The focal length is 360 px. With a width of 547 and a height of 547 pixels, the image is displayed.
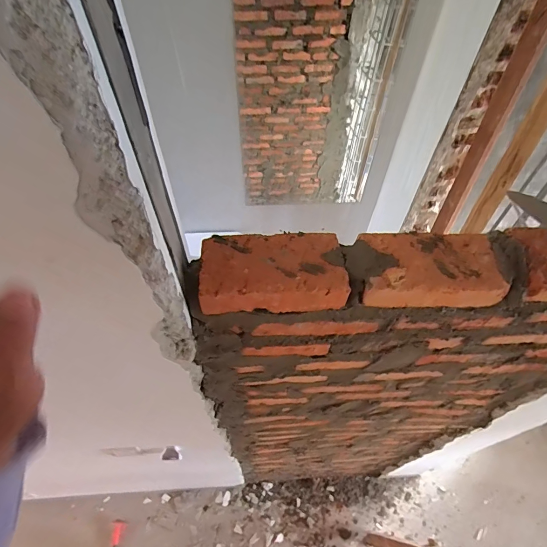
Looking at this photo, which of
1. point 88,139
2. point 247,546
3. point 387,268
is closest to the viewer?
point 88,139

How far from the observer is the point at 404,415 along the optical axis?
96.8 cm

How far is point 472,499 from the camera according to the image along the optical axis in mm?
1894

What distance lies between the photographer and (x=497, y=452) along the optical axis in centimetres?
196.0

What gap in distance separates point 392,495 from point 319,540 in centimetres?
43.5

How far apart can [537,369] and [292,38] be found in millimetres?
2225

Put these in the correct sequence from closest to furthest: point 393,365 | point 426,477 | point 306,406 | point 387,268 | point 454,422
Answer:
point 387,268 → point 393,365 → point 306,406 → point 454,422 → point 426,477

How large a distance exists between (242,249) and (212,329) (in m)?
0.125

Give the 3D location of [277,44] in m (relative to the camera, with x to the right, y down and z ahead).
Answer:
(0.027, -1.399, 2.216)

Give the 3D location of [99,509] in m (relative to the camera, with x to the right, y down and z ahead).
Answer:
(-0.850, 1.152, 1.764)

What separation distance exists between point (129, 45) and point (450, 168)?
132.7 cm

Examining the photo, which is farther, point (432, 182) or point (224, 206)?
point (224, 206)

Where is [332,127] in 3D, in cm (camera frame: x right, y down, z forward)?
(43.4, -107.2, 266.7)

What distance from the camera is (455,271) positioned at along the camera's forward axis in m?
0.478

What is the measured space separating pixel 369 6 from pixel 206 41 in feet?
4.145

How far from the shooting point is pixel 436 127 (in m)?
1.552

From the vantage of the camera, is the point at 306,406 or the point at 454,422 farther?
the point at 454,422

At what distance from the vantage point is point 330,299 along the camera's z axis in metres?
0.474

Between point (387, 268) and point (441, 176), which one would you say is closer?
point (387, 268)

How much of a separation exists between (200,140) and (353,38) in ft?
4.257

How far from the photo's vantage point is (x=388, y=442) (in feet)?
4.302

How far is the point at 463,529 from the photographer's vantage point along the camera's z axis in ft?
5.973

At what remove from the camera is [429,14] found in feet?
3.937
